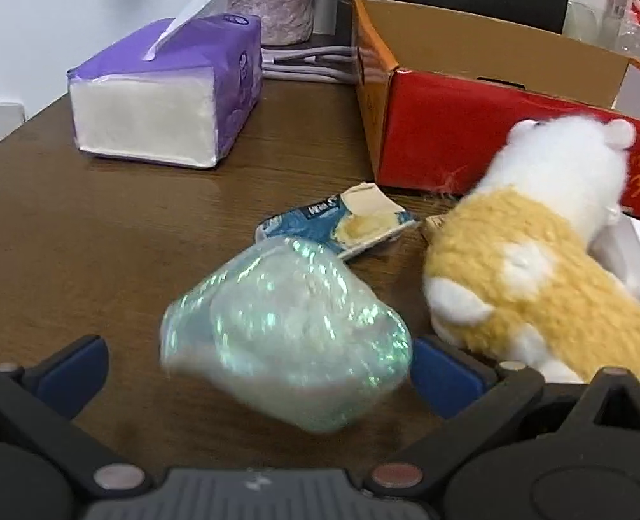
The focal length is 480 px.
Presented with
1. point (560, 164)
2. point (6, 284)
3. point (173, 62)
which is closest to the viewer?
point (560, 164)

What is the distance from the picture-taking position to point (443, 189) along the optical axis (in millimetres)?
272

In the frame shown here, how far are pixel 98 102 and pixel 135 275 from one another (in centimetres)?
12.4

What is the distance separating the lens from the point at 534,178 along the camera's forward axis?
6.79 inches

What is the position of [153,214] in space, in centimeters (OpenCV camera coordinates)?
(-9.2, -2.4, 25.0)

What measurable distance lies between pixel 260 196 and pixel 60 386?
0.186 meters

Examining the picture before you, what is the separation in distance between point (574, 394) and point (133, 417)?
0.143 m

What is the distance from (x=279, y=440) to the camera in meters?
0.159

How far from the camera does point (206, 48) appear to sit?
0.869ft

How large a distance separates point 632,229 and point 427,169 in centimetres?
12.1

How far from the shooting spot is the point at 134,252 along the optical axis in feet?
0.741

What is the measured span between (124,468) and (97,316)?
149 mm

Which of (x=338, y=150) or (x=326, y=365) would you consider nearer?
(x=326, y=365)

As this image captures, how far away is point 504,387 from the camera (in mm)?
91

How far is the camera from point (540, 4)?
1.384 ft

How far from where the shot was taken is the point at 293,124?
1.134 feet

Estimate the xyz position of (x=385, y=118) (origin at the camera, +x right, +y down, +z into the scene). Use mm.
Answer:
(37, -76, 248)

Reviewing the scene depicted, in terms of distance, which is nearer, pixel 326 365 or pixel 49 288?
pixel 326 365

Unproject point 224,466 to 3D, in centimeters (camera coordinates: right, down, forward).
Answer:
(-3.0, 7.0, 14.8)

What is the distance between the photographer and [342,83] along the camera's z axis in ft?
1.379

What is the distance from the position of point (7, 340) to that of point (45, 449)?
0.481 feet

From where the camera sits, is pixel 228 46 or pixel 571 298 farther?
pixel 228 46

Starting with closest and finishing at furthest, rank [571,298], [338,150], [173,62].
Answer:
[571,298], [173,62], [338,150]
